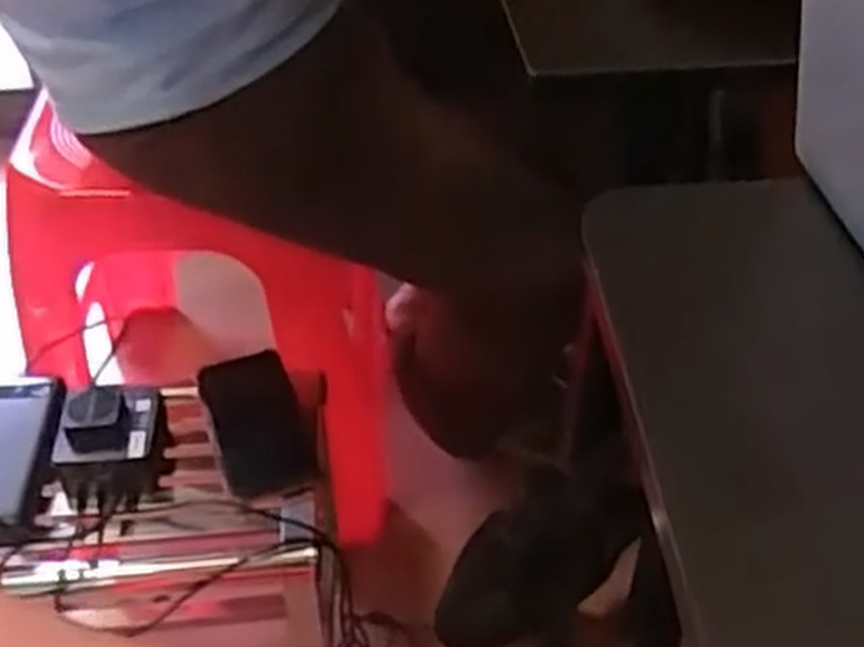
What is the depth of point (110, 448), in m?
0.815
